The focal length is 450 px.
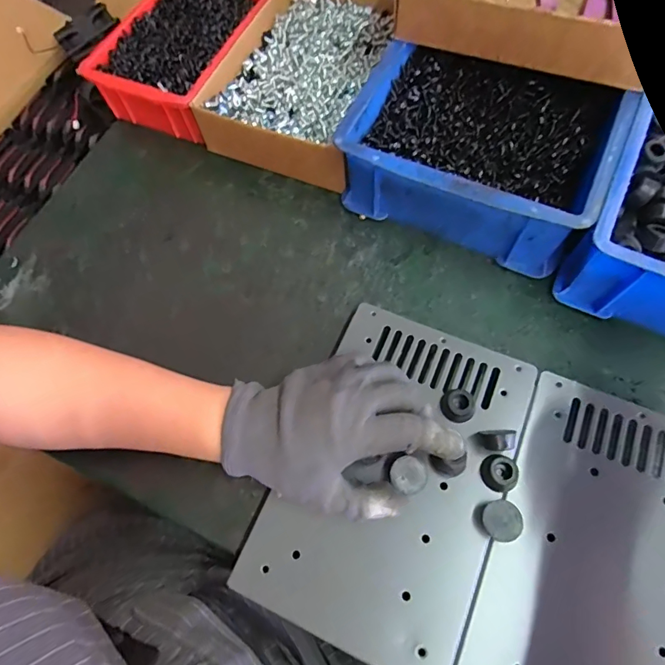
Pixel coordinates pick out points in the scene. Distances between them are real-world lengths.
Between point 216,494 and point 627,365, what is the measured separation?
33.6 cm

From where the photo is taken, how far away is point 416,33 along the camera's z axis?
0.390 m

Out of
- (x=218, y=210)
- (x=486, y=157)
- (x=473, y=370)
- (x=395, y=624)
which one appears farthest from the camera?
(x=218, y=210)

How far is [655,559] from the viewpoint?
0.291 metres

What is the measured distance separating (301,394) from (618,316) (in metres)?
0.271

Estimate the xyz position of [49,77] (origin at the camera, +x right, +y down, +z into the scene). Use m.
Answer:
(-0.452, -0.407, 0.716)

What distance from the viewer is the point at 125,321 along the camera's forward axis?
1.309 feet

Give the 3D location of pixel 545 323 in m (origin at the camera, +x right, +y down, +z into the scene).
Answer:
(0.177, -0.008, 0.374)

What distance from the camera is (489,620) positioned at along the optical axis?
0.928 ft

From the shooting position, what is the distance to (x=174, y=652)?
31.4cm

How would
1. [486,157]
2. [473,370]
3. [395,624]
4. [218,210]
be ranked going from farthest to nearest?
[218,210] → [486,157] → [473,370] → [395,624]

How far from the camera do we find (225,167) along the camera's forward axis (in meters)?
0.466

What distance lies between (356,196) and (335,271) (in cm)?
7.2

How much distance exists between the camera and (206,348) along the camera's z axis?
15.24 inches

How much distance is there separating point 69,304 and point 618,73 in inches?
19.61

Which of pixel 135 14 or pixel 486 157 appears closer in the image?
pixel 486 157

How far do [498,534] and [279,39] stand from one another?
50.8cm

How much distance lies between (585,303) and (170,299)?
1.159 ft

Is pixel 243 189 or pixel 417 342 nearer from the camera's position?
pixel 417 342

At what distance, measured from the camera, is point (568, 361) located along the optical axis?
36.2 centimetres

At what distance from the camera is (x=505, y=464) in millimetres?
309

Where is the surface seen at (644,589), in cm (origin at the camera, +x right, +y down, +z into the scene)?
(19.9, 16.4, 28.7)
